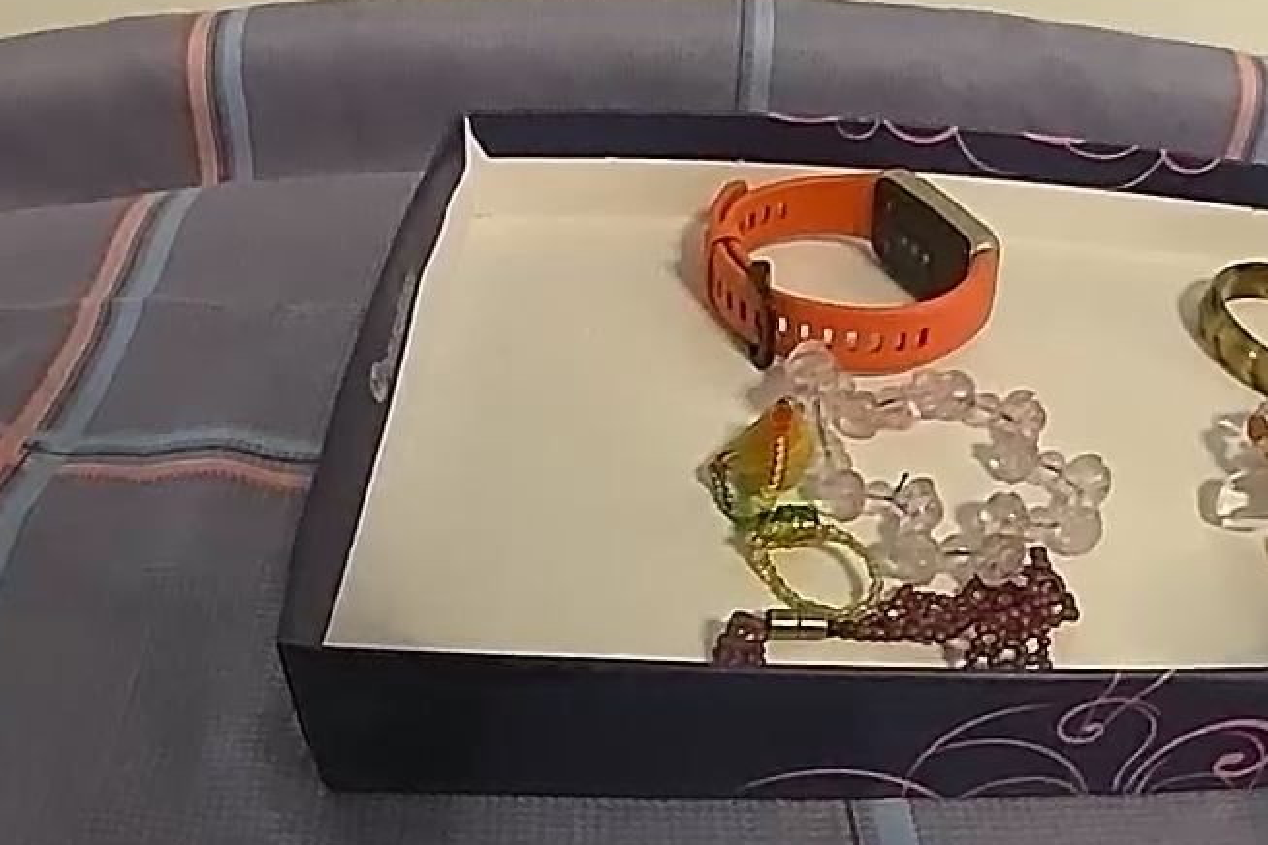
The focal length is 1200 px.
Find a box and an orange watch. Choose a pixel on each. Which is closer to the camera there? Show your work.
Box: at (510, 592), depth ≈ 20.1 cm
Orange watch: at (898, 216), depth ≈ 27.5 cm
Depths: 20.1 < 27.5
Closer: box
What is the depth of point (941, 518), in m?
0.216
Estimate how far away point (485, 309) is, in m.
0.266
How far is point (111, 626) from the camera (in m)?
0.193
